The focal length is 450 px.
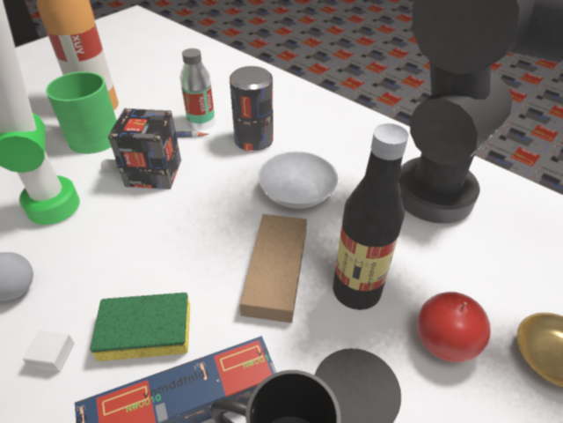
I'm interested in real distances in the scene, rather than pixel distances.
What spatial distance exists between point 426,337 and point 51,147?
64.4 cm

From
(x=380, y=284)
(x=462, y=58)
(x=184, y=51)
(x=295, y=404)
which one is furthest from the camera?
(x=184, y=51)

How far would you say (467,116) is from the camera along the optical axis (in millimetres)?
502

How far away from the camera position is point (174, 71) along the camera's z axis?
3.008ft

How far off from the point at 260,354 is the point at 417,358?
0.568 ft

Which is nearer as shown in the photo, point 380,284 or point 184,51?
point 380,284

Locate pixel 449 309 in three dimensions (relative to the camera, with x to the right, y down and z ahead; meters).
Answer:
(0.170, 0.099, 0.450)

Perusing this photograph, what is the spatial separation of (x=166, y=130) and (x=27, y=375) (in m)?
0.346

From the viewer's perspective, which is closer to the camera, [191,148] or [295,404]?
[295,404]

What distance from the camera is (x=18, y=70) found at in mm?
494

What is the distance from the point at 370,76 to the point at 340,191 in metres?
2.160

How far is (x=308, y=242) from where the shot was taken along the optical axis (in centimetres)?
59.8

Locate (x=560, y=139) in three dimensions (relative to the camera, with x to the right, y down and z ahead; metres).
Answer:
(1.384, -0.355, 2.210)

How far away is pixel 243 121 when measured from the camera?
688mm

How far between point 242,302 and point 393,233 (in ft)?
0.611

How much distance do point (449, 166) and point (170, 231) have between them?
38.2 centimetres

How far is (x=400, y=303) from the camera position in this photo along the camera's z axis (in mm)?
532

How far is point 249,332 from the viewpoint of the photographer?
0.504 meters

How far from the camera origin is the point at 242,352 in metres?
0.447

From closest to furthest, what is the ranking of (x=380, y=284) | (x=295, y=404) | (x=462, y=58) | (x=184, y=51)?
1. (x=462, y=58)
2. (x=295, y=404)
3. (x=380, y=284)
4. (x=184, y=51)

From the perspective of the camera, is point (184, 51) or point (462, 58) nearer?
point (462, 58)

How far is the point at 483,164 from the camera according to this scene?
0.714m

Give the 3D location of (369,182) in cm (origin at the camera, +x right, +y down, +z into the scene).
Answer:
(8.1, -2.6, 40.9)
